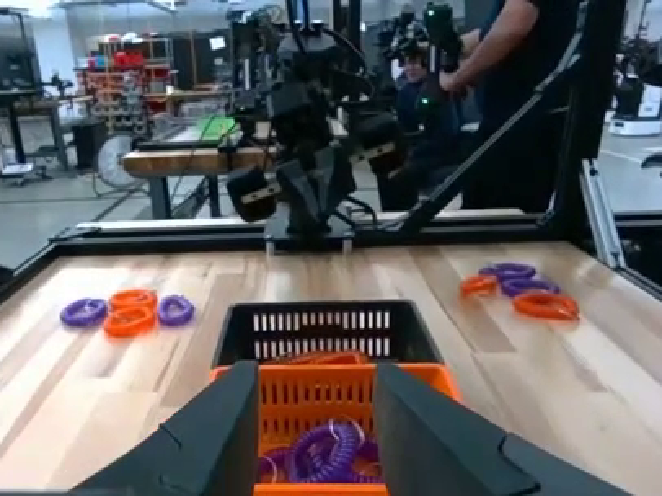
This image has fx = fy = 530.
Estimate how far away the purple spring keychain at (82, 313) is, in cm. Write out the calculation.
True span ≈ 4.9 cm
Opposite edges: (61, 313), (105, 313)
Apparent span = 105 - 61 = 44 px
Depth = focal length * true span / apparent span = 530 * 4.9 / 44 = 59.0 cm
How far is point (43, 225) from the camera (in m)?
3.855
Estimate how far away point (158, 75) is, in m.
3.540
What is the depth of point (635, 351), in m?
0.463
